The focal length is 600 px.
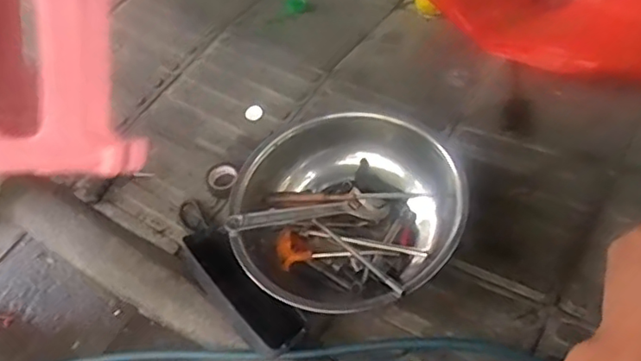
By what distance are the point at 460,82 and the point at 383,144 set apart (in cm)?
26.9

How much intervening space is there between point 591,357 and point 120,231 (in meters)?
0.90

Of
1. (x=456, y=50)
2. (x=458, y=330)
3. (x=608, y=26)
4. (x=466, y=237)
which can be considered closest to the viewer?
(x=458, y=330)

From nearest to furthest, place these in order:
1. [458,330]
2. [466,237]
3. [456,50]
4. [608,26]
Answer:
[458,330]
[466,237]
[608,26]
[456,50]

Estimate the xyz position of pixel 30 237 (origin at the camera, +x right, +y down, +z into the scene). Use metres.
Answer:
(-0.536, 0.105, 1.102)

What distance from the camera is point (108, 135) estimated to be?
0.58 metres

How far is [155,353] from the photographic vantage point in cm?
95.9

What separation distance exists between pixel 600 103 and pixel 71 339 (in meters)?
1.03

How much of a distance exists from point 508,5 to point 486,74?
0.750 feet

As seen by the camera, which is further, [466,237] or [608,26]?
[608,26]

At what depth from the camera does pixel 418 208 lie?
1.00 m

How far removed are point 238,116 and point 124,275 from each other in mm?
383

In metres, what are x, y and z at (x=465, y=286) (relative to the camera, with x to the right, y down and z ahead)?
(0.228, 0.167, 0.938)

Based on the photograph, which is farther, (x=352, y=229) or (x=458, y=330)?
(x=352, y=229)

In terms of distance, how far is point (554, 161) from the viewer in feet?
3.40

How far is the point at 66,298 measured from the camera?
101.6 cm

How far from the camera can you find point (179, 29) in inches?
55.04

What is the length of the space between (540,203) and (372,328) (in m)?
0.35

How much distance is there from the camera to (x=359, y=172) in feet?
3.49

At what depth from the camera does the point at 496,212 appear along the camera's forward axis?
3.276 feet

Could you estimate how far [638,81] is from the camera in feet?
3.73

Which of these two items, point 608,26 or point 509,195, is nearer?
point 509,195

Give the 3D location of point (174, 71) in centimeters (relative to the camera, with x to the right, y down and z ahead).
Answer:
(-31.9, -23.8, 129.9)
